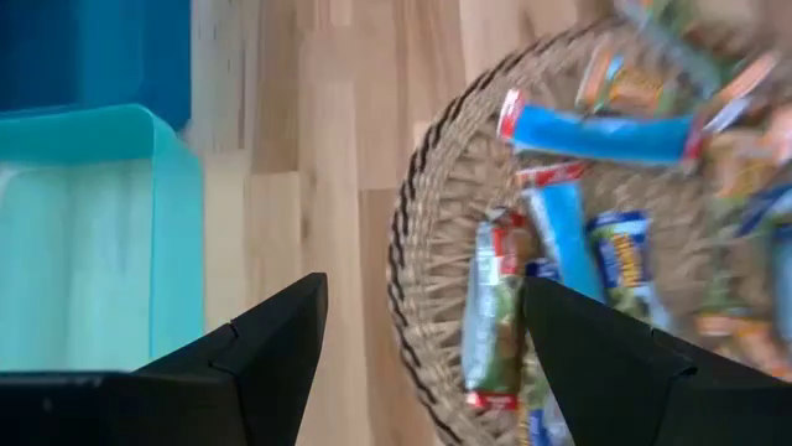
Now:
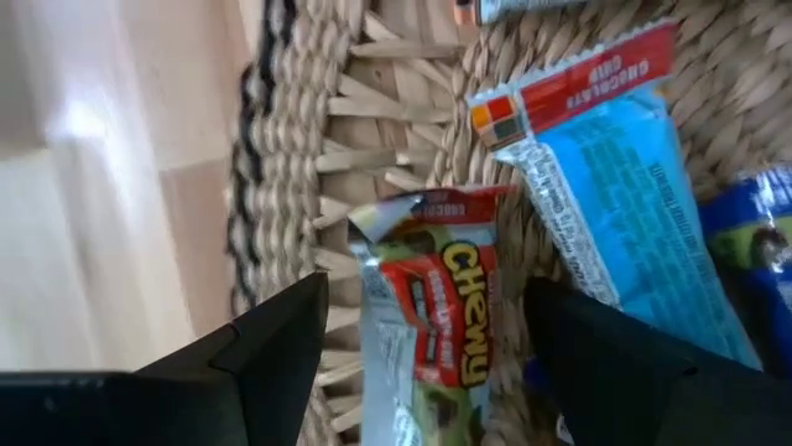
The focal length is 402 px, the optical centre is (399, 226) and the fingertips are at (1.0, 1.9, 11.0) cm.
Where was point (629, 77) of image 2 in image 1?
[568, 176]
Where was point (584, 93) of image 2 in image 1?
[554, 177]
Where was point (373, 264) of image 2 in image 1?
[486, 230]
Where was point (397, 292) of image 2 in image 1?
[494, 241]
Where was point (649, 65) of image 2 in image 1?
[576, 174]
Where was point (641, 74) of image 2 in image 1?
[573, 176]
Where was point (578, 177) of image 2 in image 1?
[549, 205]
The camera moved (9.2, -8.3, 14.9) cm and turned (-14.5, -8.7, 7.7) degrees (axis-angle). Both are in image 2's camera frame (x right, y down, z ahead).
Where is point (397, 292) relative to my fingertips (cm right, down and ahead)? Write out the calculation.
In image 1: (494, 241)
Lens distortion: small
Corrected for the turn = (494, 241) rotated by (14.5, 8.7, -7.7) degrees = (559, 118)
Disparity in y = 118 − 292 = -174 px
Pixels from centre = 118 − 226 = -108 px
Depth = (focal length × move down − pixels from centre × move ahead) / disparity = (402 × (-8.3) − (-108) × 14.9) / (-174) = (-3336.6 − (-1609.2)) / (-174) = -1727.4 / (-174) = 9.9 cm
Right of the camera = (x − centre x) × depth / focal length = (397 − 399) × 9.9 / 402 = 0.0 cm
Down from the camera = (y − centre y) × depth / focal length = (292 − 226) × 9.9 / 402 = 1.6 cm
From the fingertips = (right, down, depth) − fingertips = (0.0, 1.6, 9.9) − (1.0, 1.9, 11.0) = (-1.0, -0.3, -1.1) cm
If I closed now, would that point be between the fingertips? yes
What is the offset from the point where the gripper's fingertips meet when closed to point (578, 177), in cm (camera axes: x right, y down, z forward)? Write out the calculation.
In image 1: (549, 205)
Lens distortion: small
Corrected for the turn = (549, 205) rotated by (14.5, 8.7, -7.7) degrees = (622, 66)
Disparity in y = 66 − 177 = -111 px
Pixels from centre = 66 − 226 = -160 px
Depth = (focal length × move down − pixels from centre × move ahead) / disparity = (402 × (-8.3) − (-160) × 14.9) / (-111) = (-3336.6 − (-2384)) / (-111) = -952.6 / (-111) = 8.6 cm
Right of the camera = (x − centre x) × depth / focal length = (578 − 399) × 8.6 / 402 = 3.8 cm
Down from the camera = (y − centre y) × depth / focal length = (177 − 226) × 8.6 / 402 = -1.0 cm
From the fingertips = (right, down, depth) − fingertips = (3.8, -1.0, 8.6) − (1.0, 1.9, 11.0) = (2.8, -2.9, -2.4) cm
If I closed now, would that point be between the fingertips? no
